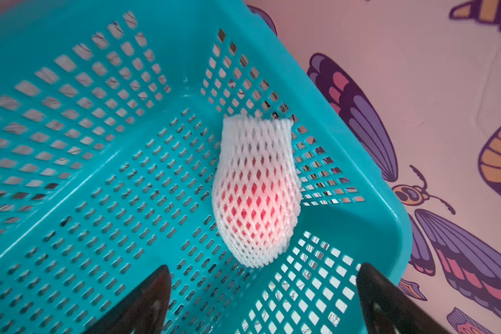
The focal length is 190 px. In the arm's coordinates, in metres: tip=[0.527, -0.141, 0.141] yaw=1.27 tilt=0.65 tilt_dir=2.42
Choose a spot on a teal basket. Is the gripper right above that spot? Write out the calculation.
Teal basket: at (123, 79)
Where the gripper would land: (241, 244)
Offset right in the picture ≈ -0.089 m
Offset up in the picture ≈ 0.113 m
Picture right, in the arm's axes = (cos(yaw), sin(yaw)) = (cos(1.27), sin(1.27)) = (0.296, 0.955)
Picture up, in the arm's axes = (-sin(yaw), cos(yaw)) = (-0.955, 0.296)
Move = offset right * picture right + offset up * picture up = -0.089 * (0.296, 0.955) + 0.113 * (-0.955, 0.296) = (-0.134, -0.052) m
Target = tip + move = (0.527, -0.141) + (-0.134, -0.052) = (0.393, -0.193) m
Length of the move = sqrt((-0.134)^2 + (-0.052)^2) = 0.144 m
Lined up (within 0.02 m)? 0.144 >= 0.02, so no
